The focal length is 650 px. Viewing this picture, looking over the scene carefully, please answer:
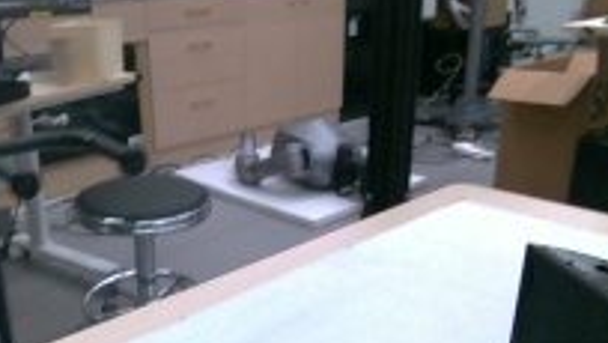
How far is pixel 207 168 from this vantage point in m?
3.044

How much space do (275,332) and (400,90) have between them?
114.3cm

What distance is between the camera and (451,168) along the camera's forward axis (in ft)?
10.146

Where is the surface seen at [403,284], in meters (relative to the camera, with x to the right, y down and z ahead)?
(0.082, 0.096, 0.562)

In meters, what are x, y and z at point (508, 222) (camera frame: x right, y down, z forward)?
(0.204, 0.054, 0.706)

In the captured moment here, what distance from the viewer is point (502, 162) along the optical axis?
2477 mm

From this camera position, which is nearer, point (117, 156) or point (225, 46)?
point (117, 156)

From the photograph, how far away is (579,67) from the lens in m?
2.400

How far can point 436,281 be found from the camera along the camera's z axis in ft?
1.876

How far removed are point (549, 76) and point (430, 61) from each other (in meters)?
1.735

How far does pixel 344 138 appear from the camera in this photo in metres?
2.729

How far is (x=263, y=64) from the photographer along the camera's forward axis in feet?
11.224

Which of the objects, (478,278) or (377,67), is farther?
(377,67)

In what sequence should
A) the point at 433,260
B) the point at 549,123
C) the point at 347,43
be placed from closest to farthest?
the point at 433,260, the point at 549,123, the point at 347,43

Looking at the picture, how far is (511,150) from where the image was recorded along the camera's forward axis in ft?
8.028

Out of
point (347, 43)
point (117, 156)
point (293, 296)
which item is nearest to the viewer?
point (117, 156)

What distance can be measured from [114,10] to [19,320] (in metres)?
1.527

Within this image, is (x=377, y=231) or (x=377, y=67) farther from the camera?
(x=377, y=67)

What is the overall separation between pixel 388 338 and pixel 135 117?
8.731ft

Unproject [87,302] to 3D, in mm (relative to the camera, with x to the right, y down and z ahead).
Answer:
(-545, 329, 1552)

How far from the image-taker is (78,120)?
282.3cm

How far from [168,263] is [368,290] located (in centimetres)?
162.0

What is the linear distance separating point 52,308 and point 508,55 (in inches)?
124.47
